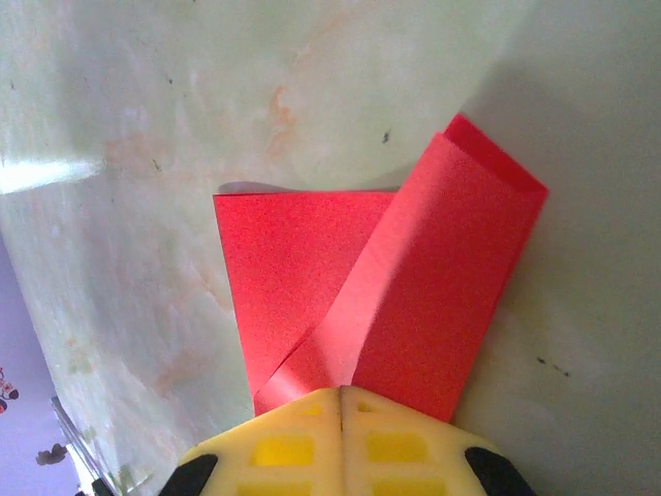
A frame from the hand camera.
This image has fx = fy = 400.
Question: How far does pixel (369, 48) lie from the point of view of this shot?
Answer: 0.065m

Question: Checking: how far is pixel (369, 48) from pixel (37, 191)?
Answer: 0.291m

Question: Tell me the distance from the camera to pixel (37, 191).
Answer: 0.270m

Question: What distance is pixel (222, 205) from the camera at?
Answer: 0.105m

Question: camera to pixel (426, 145) distance pls
Answer: 0.062m

Question: So how far is pixel (421, 89) from pixel (275, 245)?
Answer: 0.049m

